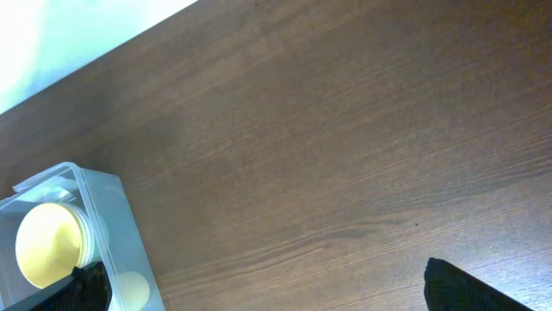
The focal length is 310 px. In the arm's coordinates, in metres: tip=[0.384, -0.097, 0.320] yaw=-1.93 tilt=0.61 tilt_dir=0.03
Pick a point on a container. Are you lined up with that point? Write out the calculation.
Container: at (106, 212)
Spot straight below the gripper: (325, 221)
Offset right in the picture ≈ -0.291 m
Offset up in the picture ≈ 0.010 m
Picture right, in the arm's axes = (cos(yaw), sin(yaw)) = (cos(-1.93), sin(-1.93)) = (-0.352, -0.936)
Picture up, in the arm's axes = (-sin(yaw), cos(yaw)) = (0.936, -0.352)
Move = offset right · picture right + offset up · picture up = -0.291 · (-0.352, -0.936) + 0.010 · (0.936, -0.352) = (0.112, 0.269) m
Goal = tip + move = (0.384, -0.097) + (0.112, 0.269) = (0.496, 0.172) m
Length of the move = √(0.112² + 0.269²) = 0.291 m
Lined up (within 0.02 m)? 0.291 ≥ 0.02, so no
